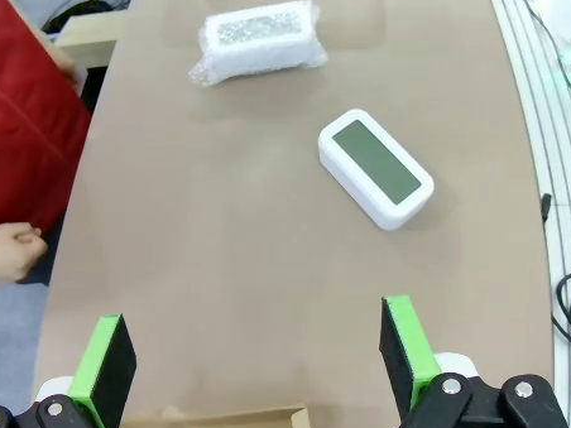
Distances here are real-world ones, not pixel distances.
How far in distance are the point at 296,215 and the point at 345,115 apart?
0.129 metres

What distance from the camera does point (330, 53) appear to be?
0.615m

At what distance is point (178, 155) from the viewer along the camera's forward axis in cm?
56.5

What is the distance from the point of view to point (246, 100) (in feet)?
1.940

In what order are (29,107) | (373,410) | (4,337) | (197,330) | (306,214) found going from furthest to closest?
(4,337) > (29,107) > (306,214) > (197,330) > (373,410)

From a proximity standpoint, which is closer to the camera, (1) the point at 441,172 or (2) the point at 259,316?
(2) the point at 259,316

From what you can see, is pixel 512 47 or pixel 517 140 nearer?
pixel 517 140

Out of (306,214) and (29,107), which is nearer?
(306,214)

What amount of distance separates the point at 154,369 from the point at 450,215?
379 millimetres

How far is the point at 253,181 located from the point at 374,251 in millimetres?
166

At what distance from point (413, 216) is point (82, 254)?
398 mm

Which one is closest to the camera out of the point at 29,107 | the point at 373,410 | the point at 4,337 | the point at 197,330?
the point at 373,410

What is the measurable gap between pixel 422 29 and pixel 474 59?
3.53 inches

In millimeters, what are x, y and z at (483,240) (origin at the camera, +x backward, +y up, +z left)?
(-508, -33, -233)

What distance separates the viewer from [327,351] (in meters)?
0.471

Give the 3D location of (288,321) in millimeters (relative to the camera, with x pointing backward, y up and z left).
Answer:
(-485, -115, -4)

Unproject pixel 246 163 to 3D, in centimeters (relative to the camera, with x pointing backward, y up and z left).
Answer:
(-55.7, 6.2, 4.7)

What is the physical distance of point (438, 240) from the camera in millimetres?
511

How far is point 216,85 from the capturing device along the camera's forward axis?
602 mm

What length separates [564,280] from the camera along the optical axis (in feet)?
1.993

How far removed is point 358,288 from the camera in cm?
49.5

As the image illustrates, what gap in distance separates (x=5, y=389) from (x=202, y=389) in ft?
4.317

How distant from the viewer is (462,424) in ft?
0.323
